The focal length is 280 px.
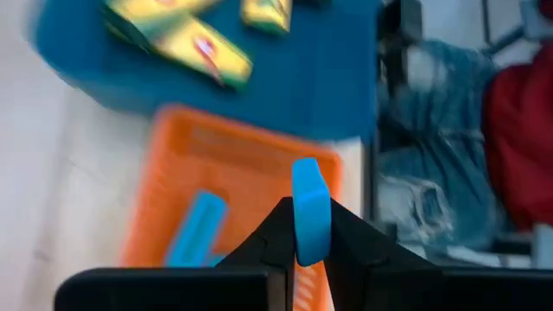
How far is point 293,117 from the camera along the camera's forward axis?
9.47 inches

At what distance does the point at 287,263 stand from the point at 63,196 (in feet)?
0.555

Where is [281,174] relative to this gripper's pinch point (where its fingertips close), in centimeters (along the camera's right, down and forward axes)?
(-0.8, -0.7, 11.6)

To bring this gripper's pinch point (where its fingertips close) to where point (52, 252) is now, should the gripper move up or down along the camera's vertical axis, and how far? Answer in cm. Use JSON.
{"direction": "down", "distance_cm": 3.6}

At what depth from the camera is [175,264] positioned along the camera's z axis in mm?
168

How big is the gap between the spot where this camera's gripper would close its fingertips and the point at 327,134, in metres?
0.078

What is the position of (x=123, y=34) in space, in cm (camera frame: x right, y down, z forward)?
(-10.7, -8.5, 19.1)

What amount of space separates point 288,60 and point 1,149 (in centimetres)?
20.7

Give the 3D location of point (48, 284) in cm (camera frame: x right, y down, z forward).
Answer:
(-13.2, 7.3, 16.0)

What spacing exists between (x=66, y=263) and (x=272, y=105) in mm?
176

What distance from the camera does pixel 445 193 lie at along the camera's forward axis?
483 millimetres

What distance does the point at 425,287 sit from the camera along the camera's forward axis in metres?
0.040

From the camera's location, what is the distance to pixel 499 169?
0.467 metres

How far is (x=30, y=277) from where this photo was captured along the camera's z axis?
15.7 cm

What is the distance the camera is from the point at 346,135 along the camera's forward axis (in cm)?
17.7

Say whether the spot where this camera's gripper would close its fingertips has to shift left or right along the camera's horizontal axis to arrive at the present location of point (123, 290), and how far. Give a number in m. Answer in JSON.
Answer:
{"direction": "left", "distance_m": 0.030}

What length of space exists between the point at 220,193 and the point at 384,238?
15.0 cm

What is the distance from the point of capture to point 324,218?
8.2 cm

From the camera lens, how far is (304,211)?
0.080 meters

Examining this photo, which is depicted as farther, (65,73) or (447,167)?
(447,167)

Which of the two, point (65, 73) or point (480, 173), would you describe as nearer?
point (65, 73)

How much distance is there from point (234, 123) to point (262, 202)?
0.074 meters

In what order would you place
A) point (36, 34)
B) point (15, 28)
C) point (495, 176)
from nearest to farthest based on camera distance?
point (36, 34)
point (15, 28)
point (495, 176)

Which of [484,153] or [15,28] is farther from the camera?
[484,153]

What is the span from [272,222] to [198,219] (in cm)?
10.8

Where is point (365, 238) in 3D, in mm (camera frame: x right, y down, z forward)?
(22, 20, 72)

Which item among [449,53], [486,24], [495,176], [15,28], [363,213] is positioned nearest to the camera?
[15,28]
